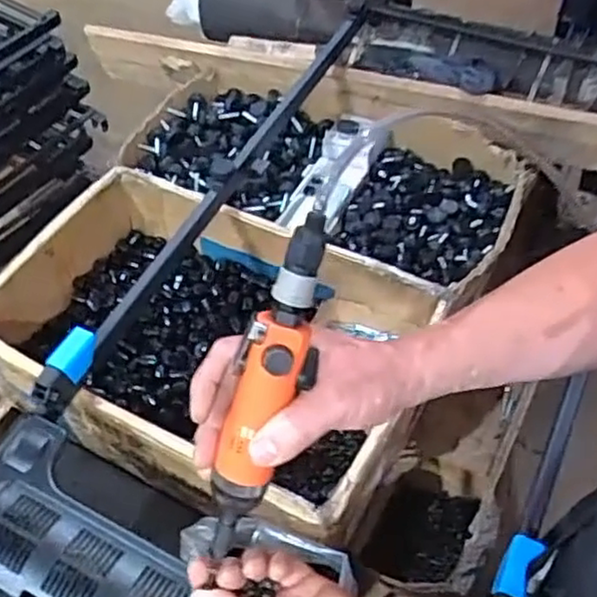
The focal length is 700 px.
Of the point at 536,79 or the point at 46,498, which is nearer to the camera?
the point at 46,498

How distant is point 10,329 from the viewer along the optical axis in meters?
0.90

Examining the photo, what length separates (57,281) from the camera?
0.95m

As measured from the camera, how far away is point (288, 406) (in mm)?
441

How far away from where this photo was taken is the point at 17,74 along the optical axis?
1795 mm

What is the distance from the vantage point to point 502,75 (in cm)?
111.0

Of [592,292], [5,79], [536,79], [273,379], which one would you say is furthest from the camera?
[5,79]

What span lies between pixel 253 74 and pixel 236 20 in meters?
0.20

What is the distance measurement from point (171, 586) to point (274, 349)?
10.95 inches

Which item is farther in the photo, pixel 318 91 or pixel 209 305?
pixel 318 91

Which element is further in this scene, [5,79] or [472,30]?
[5,79]

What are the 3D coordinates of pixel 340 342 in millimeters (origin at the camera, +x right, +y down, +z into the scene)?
(28, 30, 478)

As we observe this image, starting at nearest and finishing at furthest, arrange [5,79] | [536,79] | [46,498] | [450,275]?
[46,498] < [450,275] < [536,79] < [5,79]

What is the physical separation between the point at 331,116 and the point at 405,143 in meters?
0.16

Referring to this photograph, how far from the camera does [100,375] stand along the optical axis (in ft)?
3.15

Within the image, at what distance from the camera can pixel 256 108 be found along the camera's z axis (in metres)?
1.19

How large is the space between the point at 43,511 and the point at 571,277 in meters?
0.49

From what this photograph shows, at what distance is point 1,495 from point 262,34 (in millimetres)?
998

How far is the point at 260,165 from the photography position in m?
0.97

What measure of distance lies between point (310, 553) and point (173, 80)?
37.68 inches

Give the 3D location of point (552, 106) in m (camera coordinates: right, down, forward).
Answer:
(0.373, -0.284, 1.077)

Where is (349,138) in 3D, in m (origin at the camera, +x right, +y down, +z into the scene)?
(0.080, -0.256, 1.137)

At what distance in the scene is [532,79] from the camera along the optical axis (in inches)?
43.53
